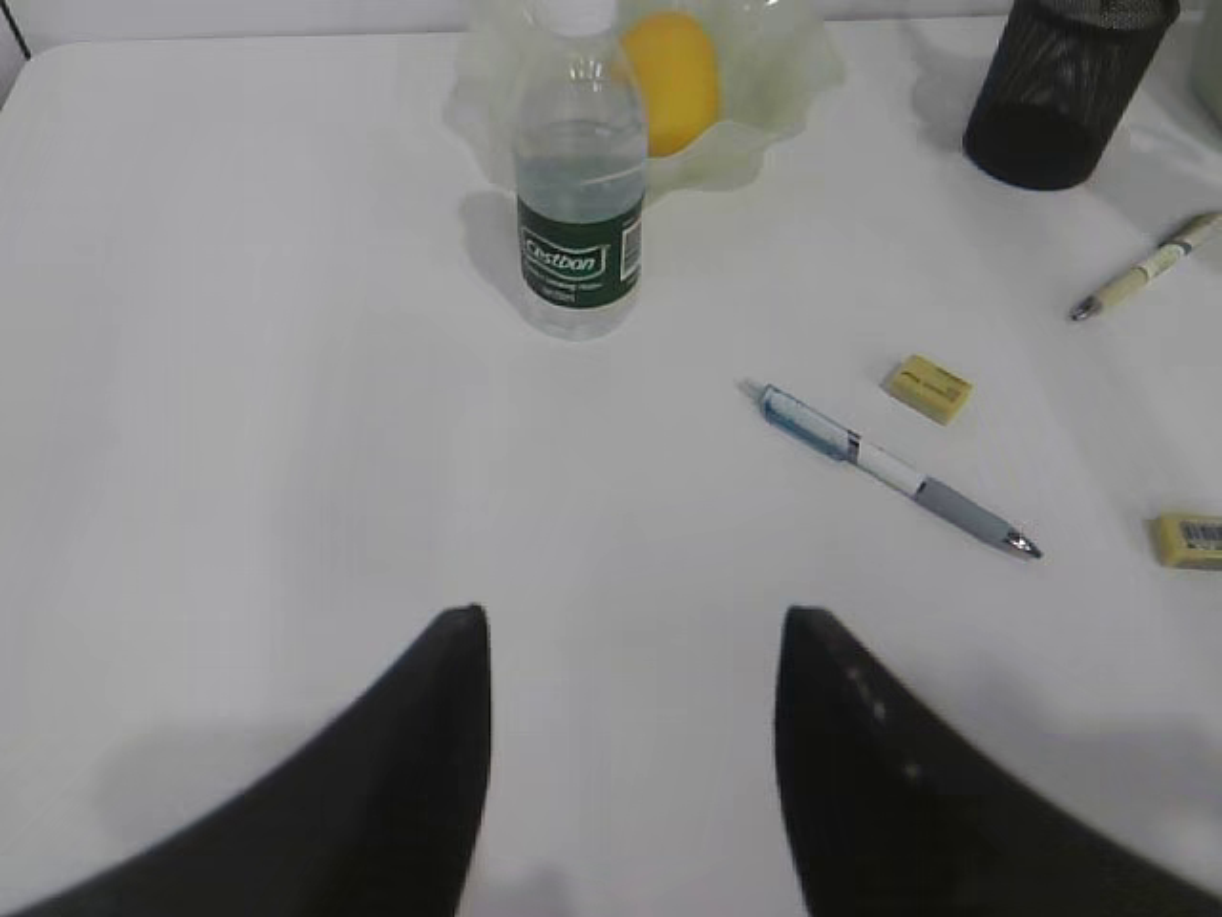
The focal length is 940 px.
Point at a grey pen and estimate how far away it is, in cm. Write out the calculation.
Position in the image: (783, 409)
Edges: (740, 386), (1038, 557)
Apparent size = √((1038 - 740)² + (557 - 386)²) = 344 px
Actual size ≈ 15.0 cm
Depth = focal length · actual size / apparent size = 940 · 15.0 / 344 = 41.0 cm
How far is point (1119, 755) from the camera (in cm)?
35.2
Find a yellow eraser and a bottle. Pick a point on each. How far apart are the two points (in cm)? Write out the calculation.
Yellow eraser: at (930, 390), depth ≈ 44.3 cm
Bottle: at (579, 132), depth ≈ 38.5 cm
Gap across the image ≈ 19.3 cm
Depth gap = 44.3 - 38.5 = 5.8 cm
Distance = √(gap across the image² + depth gap²) = √(19.3² + 5.8²) = 20.2 cm
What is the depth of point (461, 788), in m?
0.102
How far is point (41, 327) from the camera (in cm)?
46.8
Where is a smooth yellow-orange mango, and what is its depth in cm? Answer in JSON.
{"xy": [669, 46], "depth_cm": 53.3}
